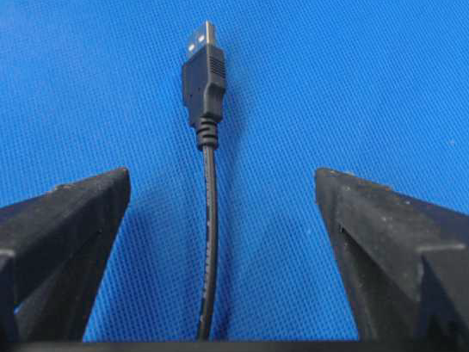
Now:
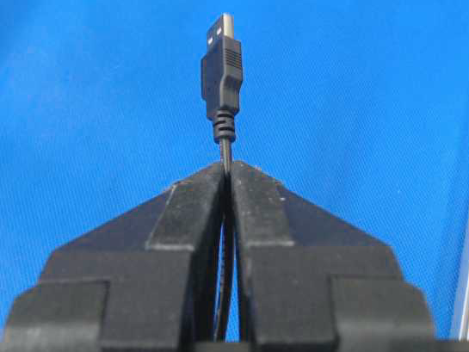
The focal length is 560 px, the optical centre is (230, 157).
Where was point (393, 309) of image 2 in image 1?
on the gripper
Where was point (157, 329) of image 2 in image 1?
on the gripper
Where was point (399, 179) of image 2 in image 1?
[452, 123]
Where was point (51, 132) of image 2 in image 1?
[3, 63]
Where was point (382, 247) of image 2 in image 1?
on the gripper
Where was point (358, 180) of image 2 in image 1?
[399, 123]
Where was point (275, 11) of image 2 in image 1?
out of view
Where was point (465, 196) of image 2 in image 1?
out of view
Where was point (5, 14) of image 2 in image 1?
out of view
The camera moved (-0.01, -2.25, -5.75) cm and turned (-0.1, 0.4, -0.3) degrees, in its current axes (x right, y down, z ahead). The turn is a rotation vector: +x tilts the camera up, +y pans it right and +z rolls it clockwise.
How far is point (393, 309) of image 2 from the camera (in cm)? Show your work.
Match in image 1: it moves with the camera, so can't triangulate
Estimated depth ≈ 7.8 cm
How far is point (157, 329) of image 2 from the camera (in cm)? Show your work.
Match in image 1: it moves with the camera, so can't triangulate
Estimated depth ≈ 7.9 cm
